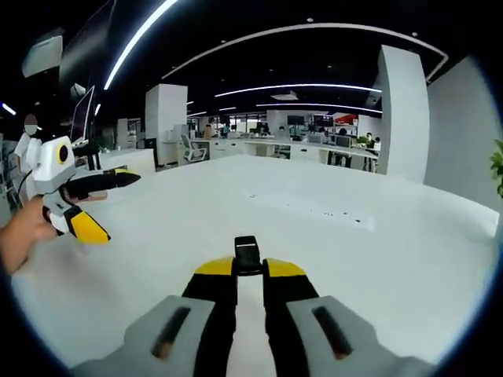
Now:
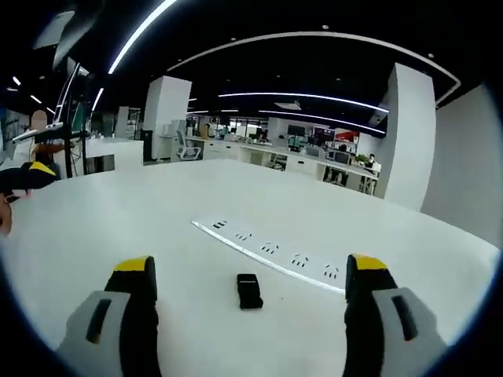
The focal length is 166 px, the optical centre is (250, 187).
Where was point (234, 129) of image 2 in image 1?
[234, 126]
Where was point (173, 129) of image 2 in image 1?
[176, 134]
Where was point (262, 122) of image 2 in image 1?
[261, 116]
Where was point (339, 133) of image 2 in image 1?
[338, 117]
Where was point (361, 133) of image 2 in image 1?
[359, 115]
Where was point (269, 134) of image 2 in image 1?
[270, 127]
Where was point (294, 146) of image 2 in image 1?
[295, 135]
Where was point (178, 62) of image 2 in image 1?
[171, 69]
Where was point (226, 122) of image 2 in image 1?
[226, 120]
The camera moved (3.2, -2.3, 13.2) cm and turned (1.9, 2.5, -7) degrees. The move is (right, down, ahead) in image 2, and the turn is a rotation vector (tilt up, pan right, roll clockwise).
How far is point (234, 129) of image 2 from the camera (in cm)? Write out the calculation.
Match in image 1: (234, 126)
Lens distortion: small
With the camera's turn undone = (234, 126) rotated by (-1.9, -2.5, 7) degrees = (234, 130)
Shift in y = 130 - 129 = 1 px, too small to triangulate
Depth ~ 508.6 cm
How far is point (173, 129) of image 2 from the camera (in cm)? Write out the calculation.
Match in image 1: (176, 134)
Lens distortion: too large to triangulate
Depth ~ 352.0 cm
